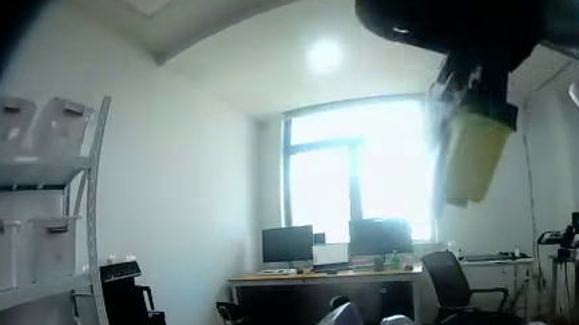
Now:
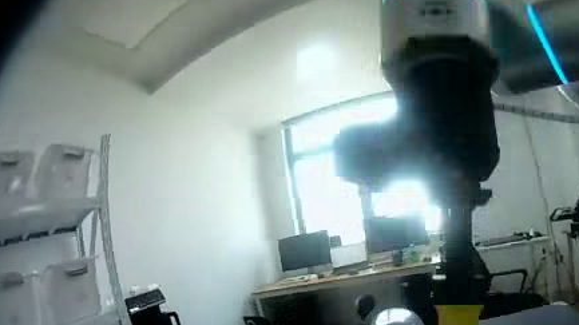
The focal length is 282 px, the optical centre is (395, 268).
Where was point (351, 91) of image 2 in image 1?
[355, 90]
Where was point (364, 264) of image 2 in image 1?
[344, 265]
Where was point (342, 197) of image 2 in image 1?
[332, 195]
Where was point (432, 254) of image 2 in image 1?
[414, 264]
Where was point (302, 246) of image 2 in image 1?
[286, 239]
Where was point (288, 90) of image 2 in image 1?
[293, 80]
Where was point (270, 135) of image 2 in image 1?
[270, 124]
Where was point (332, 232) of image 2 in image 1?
[317, 228]
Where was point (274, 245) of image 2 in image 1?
[258, 234]
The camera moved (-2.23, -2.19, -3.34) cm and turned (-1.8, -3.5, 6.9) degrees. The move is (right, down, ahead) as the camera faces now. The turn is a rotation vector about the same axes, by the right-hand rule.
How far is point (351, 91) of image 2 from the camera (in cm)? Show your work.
Match in image 1: (355, 90)
Lens distortion: too large to triangulate
Depth ~ 232.1 cm
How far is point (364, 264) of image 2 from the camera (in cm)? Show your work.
Match in image 1: (344, 265)
Lens distortion: small
Corrected for the turn = (344, 265) rotated by (1.8, 3.5, -6.9) degrees = (361, 261)
Disparity in x = 361 - 364 = -3 px, too small to triangulate
Depth ~ 237.6 cm
